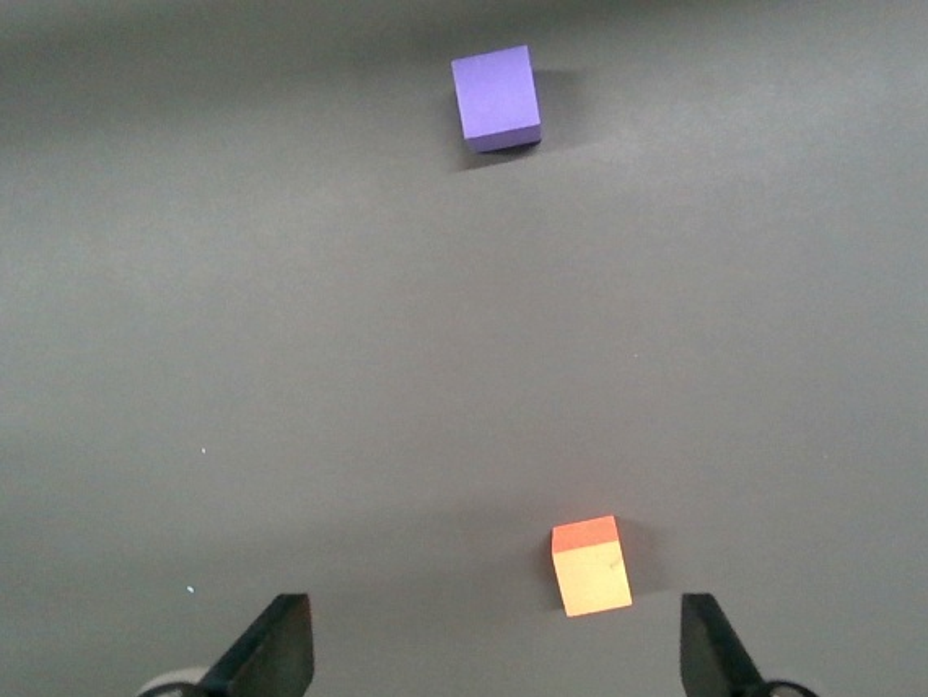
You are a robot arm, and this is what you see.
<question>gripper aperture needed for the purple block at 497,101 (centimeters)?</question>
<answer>6.1 cm</answer>
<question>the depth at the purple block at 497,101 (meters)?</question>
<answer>Around 0.497 m.</answer>
